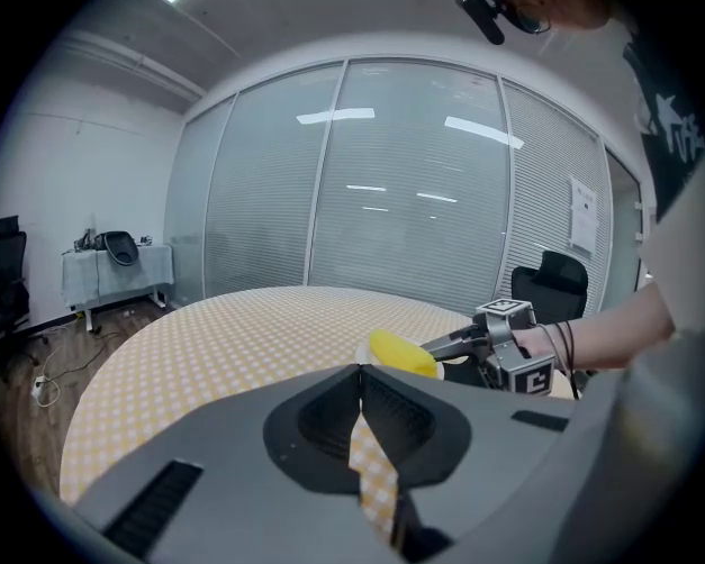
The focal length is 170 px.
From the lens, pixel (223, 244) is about 114.0 cm away.
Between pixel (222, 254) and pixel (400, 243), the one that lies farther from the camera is pixel (222, 254).
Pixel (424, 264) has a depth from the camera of 84.2 cm.
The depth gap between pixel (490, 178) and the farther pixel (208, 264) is 54.0 cm.
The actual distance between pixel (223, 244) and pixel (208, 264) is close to 28.2 cm.
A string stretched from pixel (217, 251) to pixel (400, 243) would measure 138.9 cm.
